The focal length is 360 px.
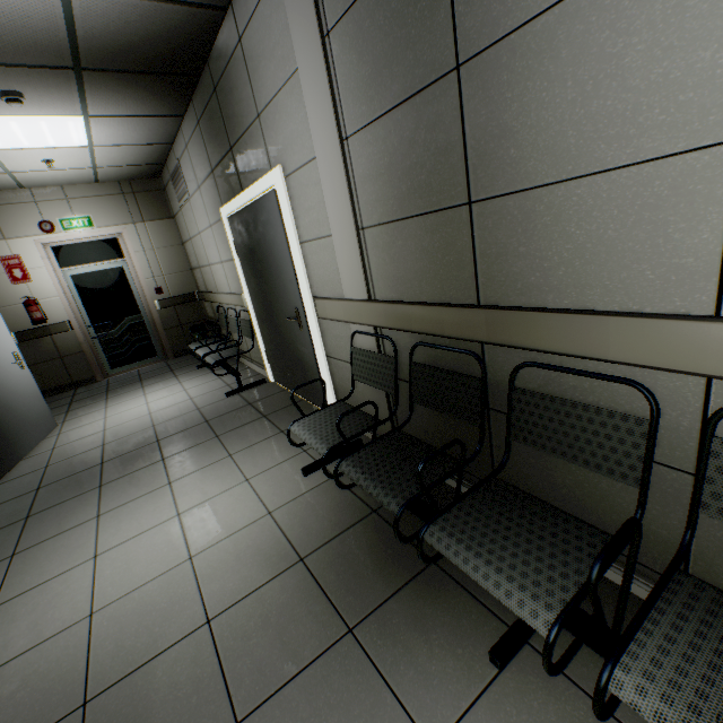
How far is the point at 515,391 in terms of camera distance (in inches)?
62.1

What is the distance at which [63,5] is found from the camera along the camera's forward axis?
2.30 meters

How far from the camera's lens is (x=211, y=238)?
16.8 ft

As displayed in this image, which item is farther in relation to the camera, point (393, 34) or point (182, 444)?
point (182, 444)

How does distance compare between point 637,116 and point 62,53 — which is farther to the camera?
point 62,53

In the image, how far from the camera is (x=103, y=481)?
318 cm

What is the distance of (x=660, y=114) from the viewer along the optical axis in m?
0.97

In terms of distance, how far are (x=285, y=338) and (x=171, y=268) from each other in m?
4.58

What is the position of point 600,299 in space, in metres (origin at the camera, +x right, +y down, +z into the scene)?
(0.82, -0.21, 1.24)

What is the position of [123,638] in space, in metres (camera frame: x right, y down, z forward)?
(-1.14, 1.33, 1.73)

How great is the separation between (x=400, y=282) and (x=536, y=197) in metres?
0.88

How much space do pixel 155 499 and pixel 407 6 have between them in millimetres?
3325

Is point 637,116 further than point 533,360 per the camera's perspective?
No

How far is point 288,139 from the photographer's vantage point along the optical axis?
101 inches

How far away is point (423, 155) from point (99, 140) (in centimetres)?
485

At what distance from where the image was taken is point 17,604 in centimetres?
205

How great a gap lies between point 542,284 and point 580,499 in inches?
37.5

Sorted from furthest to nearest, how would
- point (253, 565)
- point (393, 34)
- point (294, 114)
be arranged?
point (294, 114) > point (253, 565) > point (393, 34)

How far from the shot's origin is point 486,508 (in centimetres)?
145

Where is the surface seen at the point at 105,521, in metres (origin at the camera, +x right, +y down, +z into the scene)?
(-1.86, 1.16, 2.63)

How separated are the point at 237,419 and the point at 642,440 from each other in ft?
11.6

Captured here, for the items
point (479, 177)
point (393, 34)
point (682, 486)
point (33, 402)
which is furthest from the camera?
point (33, 402)

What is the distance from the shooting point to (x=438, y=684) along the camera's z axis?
1322mm
